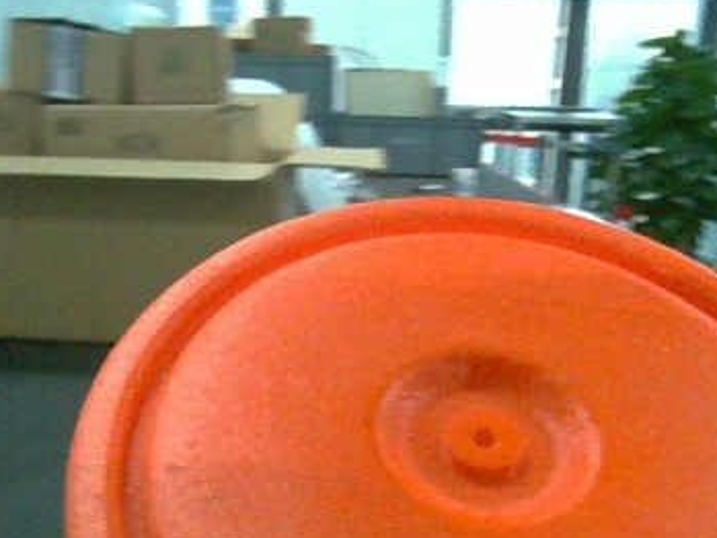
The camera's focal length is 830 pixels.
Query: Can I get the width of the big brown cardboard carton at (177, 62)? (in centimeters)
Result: 13.4 cm.
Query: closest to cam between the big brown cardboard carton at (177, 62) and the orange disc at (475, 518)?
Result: The orange disc.
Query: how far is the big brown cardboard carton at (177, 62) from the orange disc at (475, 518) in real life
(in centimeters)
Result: 113.1 cm.
